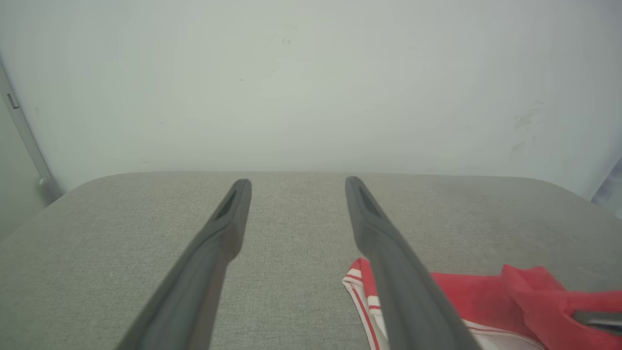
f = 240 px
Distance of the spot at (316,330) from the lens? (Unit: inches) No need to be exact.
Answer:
About 9 in.
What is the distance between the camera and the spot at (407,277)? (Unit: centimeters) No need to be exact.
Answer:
Somewhere near 6 cm.
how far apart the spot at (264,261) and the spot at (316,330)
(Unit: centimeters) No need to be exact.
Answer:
approx 10 cm
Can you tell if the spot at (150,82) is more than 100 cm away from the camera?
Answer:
no
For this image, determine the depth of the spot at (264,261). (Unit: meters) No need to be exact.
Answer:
The spot at (264,261) sits about 0.29 m away.
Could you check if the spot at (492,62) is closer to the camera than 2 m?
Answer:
yes
